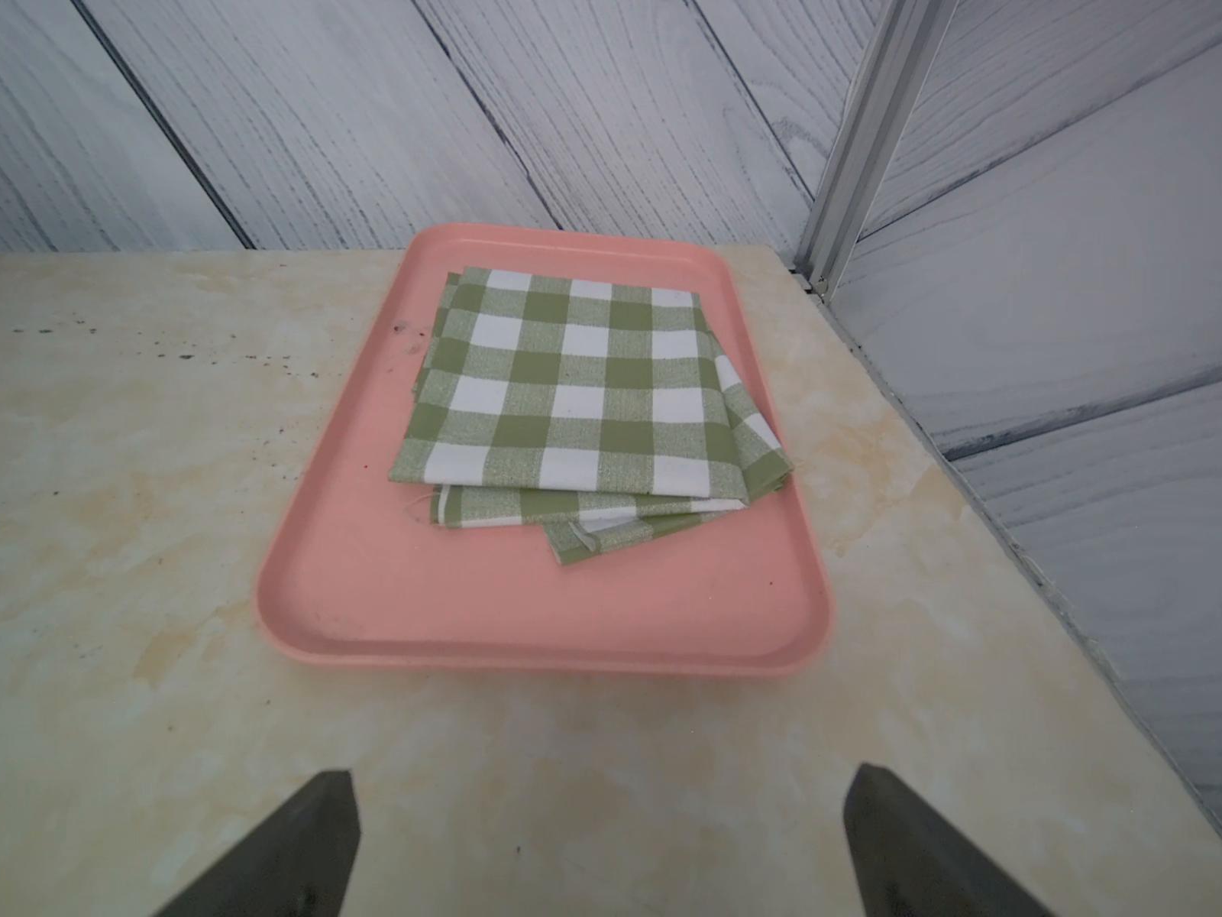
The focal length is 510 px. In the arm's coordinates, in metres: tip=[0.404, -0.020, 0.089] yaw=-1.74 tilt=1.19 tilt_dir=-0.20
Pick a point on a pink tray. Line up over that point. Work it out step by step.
Pink tray: at (358, 571)
Where the gripper would land: (586, 855)
Gap right in the image: about -0.093 m
Gap up in the image: about 0.085 m
Image right, in the arm's axes = (cos(yaw), sin(yaw)) = (cos(-1.74), sin(-1.74)) = (-0.168, -0.986)
Image up, in the arm's axes = (-sin(yaw), cos(yaw)) = (0.986, -0.168)
Move = gap right * image right + gap up * image up = -0.093 * (-0.168, -0.986) + 0.085 * (0.986, -0.168) = (0.099, 0.077) m
Goal = tip + move = (0.404, -0.020) + (0.099, 0.077) = (0.503, 0.057) m
Length of the move = sqrt(0.099^2 + 0.077^2) = 0.125 m
Lined up already (within 0.02 m)? 0.125 >= 0.02, so no
